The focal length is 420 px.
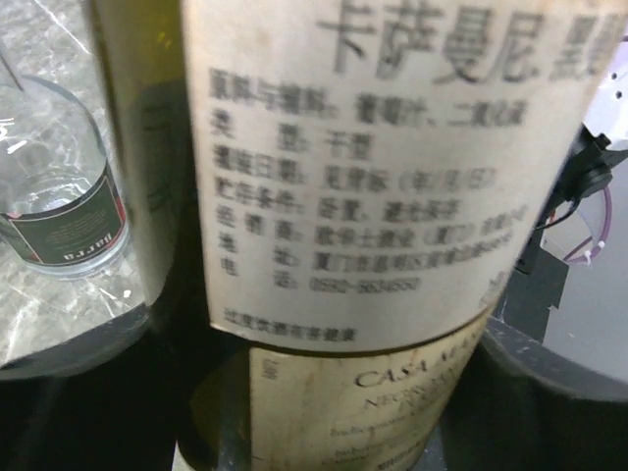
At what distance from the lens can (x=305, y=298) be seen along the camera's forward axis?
0.222 feet

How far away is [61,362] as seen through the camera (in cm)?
7.7

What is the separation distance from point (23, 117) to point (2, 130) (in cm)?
1.3

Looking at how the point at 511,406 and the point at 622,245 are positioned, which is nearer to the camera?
the point at 511,406

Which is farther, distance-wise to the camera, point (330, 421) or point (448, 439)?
point (448, 439)

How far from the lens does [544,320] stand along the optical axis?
0.45 m

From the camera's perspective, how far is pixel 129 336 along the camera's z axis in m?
0.09

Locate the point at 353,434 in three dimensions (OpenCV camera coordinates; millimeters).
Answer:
(8, 40, 84)

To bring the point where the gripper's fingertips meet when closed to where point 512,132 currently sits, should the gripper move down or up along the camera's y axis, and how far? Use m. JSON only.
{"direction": "up", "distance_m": 0.033}

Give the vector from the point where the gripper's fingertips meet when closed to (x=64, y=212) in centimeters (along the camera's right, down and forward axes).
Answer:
(-17.0, -3.4, 14.3)

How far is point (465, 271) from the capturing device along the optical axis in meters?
0.07

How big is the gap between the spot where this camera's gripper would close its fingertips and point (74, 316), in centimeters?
29.7

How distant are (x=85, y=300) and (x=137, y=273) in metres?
0.05

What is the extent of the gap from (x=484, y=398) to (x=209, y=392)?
0.06 metres

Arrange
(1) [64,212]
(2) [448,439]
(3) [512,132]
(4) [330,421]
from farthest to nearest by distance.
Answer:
(1) [64,212]
(2) [448,439]
(4) [330,421]
(3) [512,132]

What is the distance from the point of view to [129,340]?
3.59 inches

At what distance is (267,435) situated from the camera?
8.7 centimetres

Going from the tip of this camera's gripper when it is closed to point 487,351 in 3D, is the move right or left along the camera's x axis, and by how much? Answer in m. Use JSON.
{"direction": "right", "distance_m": 0.034}

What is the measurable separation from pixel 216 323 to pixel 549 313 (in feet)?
1.56

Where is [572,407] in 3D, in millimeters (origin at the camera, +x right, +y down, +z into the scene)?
(35, 23, 55)

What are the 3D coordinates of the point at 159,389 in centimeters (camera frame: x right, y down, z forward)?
(-3.7, 3.7, 10.3)

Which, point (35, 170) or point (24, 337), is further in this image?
point (24, 337)

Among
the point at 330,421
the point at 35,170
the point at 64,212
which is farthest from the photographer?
the point at 64,212

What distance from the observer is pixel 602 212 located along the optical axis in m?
0.55

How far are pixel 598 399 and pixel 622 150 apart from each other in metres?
0.44

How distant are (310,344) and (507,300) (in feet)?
1.44

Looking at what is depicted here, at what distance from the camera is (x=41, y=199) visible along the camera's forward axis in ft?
0.91
